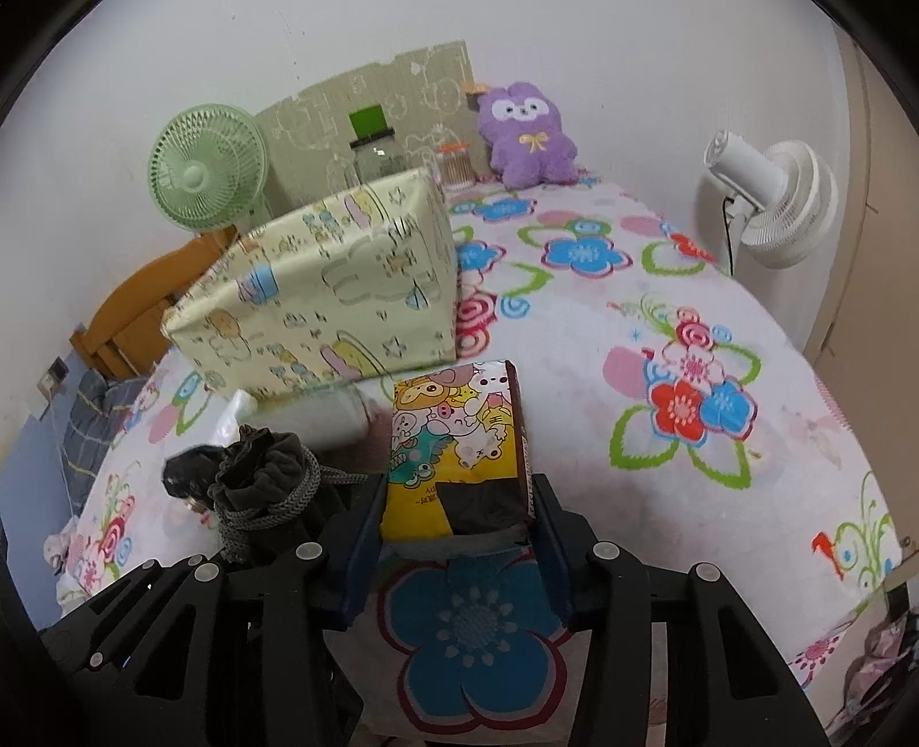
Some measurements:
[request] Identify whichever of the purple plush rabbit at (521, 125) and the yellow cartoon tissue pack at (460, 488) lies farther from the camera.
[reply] The purple plush rabbit.
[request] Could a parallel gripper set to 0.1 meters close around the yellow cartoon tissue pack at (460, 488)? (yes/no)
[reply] Yes.
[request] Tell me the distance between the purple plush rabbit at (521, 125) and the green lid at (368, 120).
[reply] 0.226 meters.
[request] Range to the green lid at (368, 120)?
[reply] 0.391 meters.
